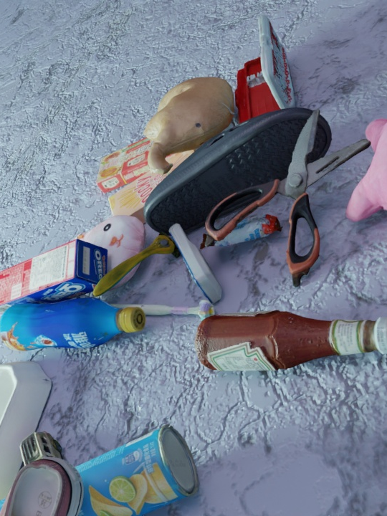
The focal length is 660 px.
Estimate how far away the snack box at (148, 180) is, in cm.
99.7
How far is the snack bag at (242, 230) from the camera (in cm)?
81.1
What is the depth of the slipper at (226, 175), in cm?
86.5
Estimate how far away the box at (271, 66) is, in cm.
100.2
